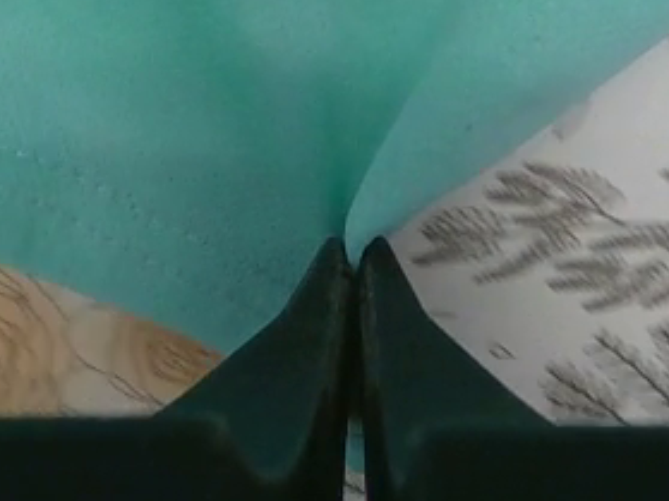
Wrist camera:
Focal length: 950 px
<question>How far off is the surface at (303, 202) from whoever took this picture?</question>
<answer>About 0.151 m from the camera.</answer>
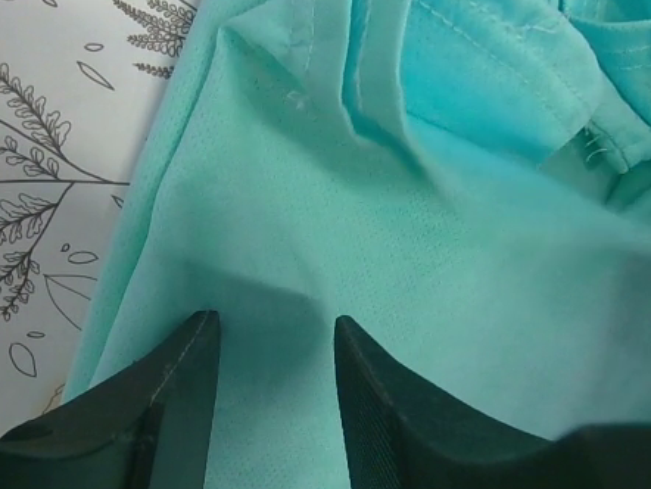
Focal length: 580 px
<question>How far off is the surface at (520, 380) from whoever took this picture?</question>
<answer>About 0.189 m from the camera.</answer>
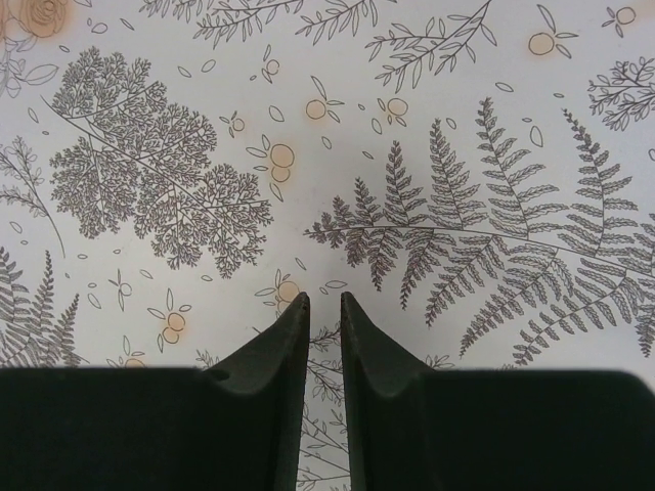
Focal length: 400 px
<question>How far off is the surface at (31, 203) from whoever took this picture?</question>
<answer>About 0.208 m from the camera.</answer>
